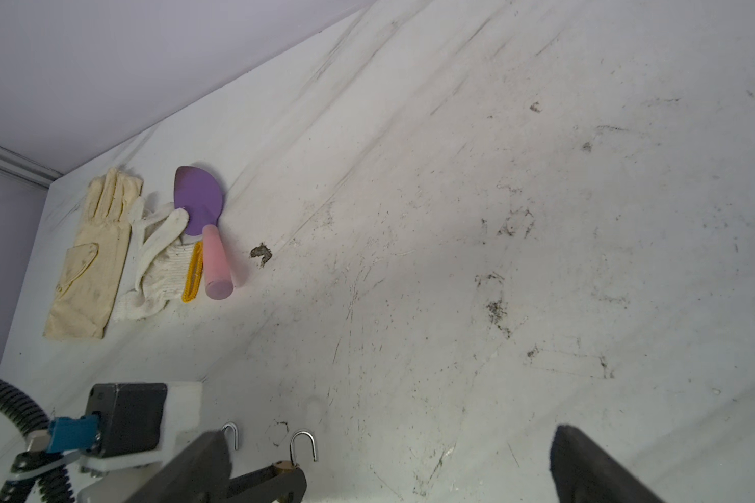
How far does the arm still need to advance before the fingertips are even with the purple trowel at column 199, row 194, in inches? 14.2 inches.
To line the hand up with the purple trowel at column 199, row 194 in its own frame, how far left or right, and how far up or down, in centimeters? Left 23.2 centimeters and down 5.0 centimeters.
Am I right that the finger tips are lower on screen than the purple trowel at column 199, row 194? Yes.
